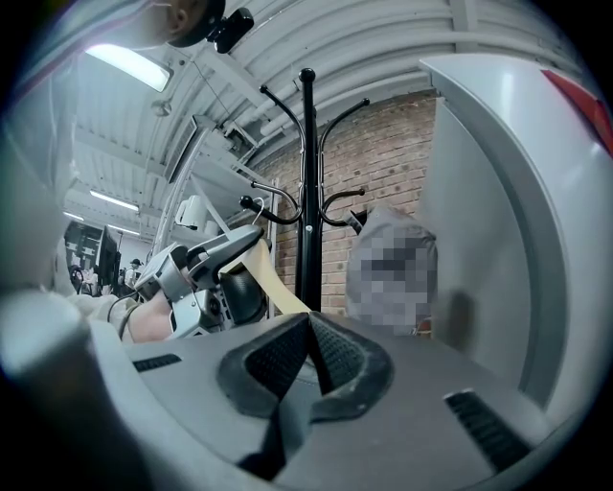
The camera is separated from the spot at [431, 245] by 0.14 m.
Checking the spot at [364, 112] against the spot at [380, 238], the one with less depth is the spot at [380, 238].
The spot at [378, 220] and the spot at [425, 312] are 0.13 m apart.
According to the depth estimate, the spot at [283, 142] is 1.34 m from the camera.
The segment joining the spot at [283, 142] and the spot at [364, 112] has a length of 0.85 m.
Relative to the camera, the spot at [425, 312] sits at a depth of 0.13 m.
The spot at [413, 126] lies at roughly 0.65 m from the camera.
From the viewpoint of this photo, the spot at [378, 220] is 0.17 m away.
